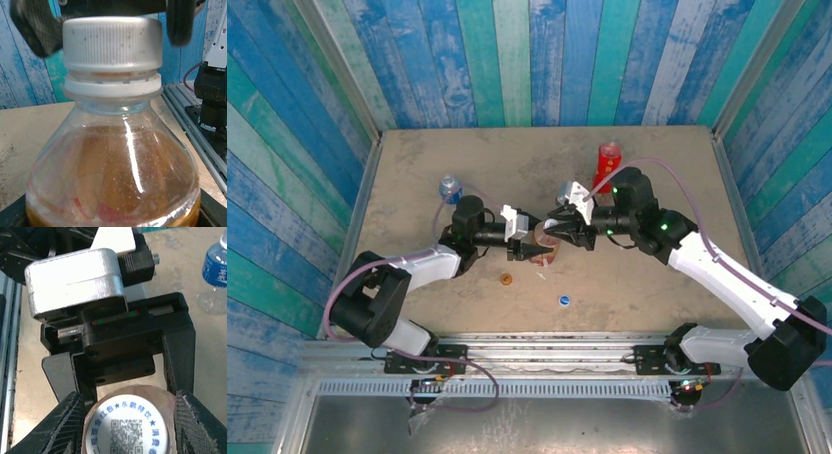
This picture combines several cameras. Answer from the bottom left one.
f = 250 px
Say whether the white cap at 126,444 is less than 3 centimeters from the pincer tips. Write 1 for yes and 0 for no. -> 1
